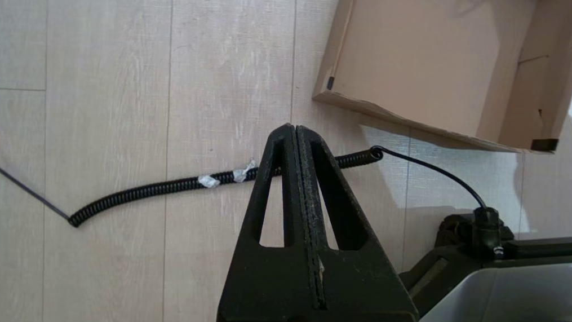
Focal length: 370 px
What distance is there between point 392,214 and point 110,39?
A) 55.7 centimetres B) 246.6 centimetres C) 519.0 centimetres D) 117.2 centimetres
A
What distance is there between point 431,133 and point 209,133?
A) 248.9 centimetres B) 70.6 centimetres C) 132.5 centimetres D) 37.6 centimetres
D
What distance is there between point 479,117 and point 143,40?
A) 58.2 centimetres B) 112.4 centimetres C) 15.6 centimetres D) 30.1 centimetres
A
Depth estimate for point 479,117, please.
A) 64.2 centimetres B) 39.6 centimetres
A
